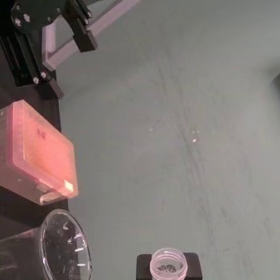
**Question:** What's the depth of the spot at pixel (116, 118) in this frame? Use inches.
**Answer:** Approx. 37.8 in

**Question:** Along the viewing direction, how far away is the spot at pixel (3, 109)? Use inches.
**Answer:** Approx. 15.0 in

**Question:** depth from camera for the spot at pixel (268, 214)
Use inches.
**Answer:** Approx. 28.1 in

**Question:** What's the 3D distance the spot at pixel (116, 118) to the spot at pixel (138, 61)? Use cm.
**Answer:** Approx. 20.5 cm

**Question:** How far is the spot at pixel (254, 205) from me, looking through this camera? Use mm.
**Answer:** Approx. 731 mm

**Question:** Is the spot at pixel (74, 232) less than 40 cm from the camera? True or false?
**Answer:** True

